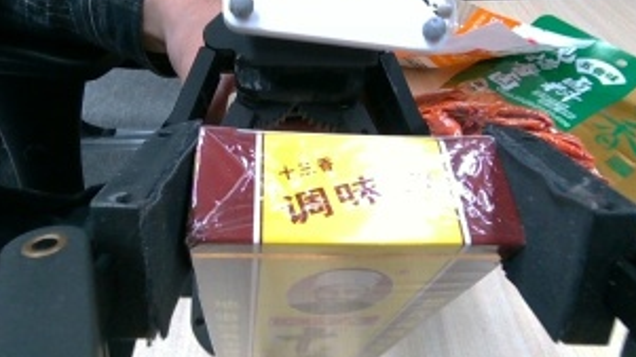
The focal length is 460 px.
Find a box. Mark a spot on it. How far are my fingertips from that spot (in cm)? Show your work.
Where the fingertips would meet: pixel (331, 145), depth: about 11.2 cm
Box: pixel (353, 227), depth: about 7.4 cm
Ahead = object depth - fingertip depth = 7.4 - 11.2 = -3.8 cm
Right of the fingertips: about 0.1 cm
Down from the fingertips: about 1.1 cm
Distance = sqrt(ahead^2 + right^2 + down^2) = sqrt((-3.8)^2 + 0.1^2 + 1.1^2) = 4.0 cm
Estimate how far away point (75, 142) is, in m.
0.460
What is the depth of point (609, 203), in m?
0.066
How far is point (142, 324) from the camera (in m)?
0.068
